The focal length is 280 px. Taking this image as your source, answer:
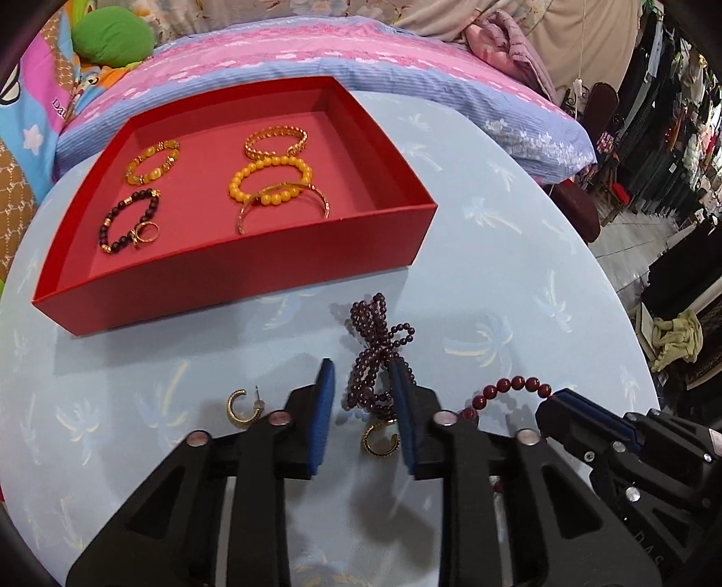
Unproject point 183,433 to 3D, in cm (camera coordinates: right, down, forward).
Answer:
(-9.0, 7.1, 10.6)

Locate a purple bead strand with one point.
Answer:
[377, 343]

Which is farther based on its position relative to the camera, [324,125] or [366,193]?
[324,125]

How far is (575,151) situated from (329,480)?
83.4 centimetres

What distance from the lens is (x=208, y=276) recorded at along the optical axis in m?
0.117

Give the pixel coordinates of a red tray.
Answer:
[253, 267]

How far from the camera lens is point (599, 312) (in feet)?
0.589

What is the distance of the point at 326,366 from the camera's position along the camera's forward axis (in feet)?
0.370

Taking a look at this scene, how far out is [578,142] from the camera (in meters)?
0.503

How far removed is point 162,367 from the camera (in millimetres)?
120

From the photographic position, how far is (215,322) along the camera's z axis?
138mm

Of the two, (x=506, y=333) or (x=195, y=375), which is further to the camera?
(x=506, y=333)

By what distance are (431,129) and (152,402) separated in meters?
0.364

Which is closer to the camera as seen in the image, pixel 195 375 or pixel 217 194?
pixel 195 375

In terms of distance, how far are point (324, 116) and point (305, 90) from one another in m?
0.040

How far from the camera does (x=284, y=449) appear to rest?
2.67 inches

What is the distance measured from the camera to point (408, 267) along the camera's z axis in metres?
0.172

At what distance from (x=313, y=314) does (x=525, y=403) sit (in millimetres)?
136

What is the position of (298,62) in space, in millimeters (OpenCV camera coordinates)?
(-98, -357, 312)
